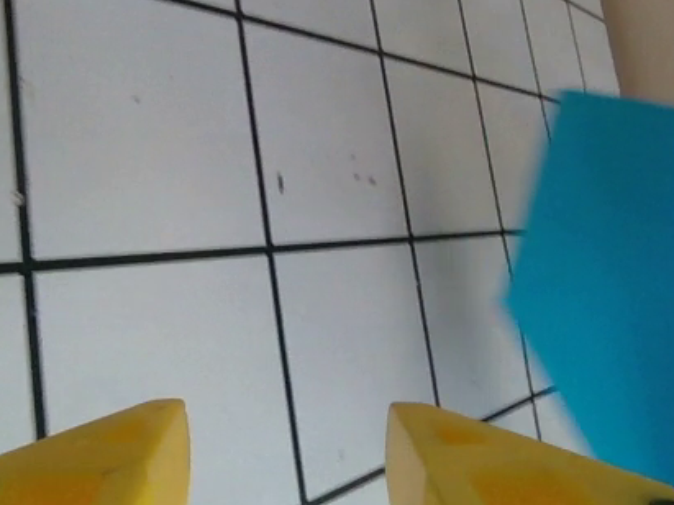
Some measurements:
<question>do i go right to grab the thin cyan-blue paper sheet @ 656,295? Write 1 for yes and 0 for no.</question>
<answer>1</answer>
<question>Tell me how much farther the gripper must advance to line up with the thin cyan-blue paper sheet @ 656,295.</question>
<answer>135 millimetres</answer>
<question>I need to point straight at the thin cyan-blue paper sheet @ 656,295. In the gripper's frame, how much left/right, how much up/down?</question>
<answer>143 millimetres right, 70 millimetres down</answer>
